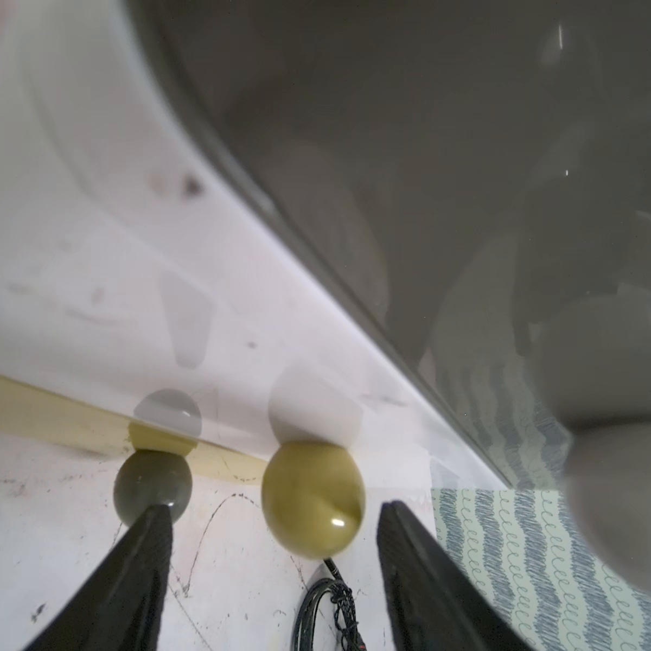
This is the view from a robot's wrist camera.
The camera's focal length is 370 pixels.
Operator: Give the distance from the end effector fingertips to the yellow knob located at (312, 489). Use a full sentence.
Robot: The yellow knob located at (312, 489) is located 1.3 cm from the end effector's fingertips.
